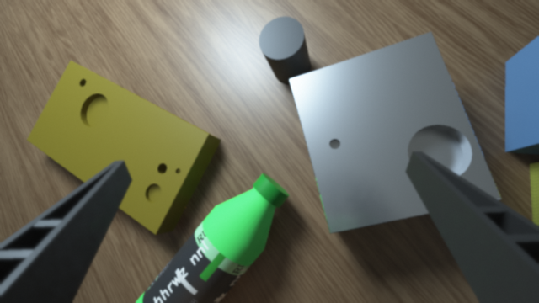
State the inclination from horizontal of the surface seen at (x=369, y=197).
About 0°.
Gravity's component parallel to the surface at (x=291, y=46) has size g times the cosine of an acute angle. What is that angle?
About 90°.
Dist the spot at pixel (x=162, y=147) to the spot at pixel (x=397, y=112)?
About 0.214m.
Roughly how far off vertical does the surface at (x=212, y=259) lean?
About 78°.
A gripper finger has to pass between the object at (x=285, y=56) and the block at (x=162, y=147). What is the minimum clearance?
About 0.085m.
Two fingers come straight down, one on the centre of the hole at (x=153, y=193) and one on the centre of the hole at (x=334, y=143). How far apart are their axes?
About 0.177m.
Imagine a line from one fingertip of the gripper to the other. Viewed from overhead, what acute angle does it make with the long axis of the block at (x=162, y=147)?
About 30°.
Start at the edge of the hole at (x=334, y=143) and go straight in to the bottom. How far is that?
About 0.006m.
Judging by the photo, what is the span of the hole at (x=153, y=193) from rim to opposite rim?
About 0.019m.
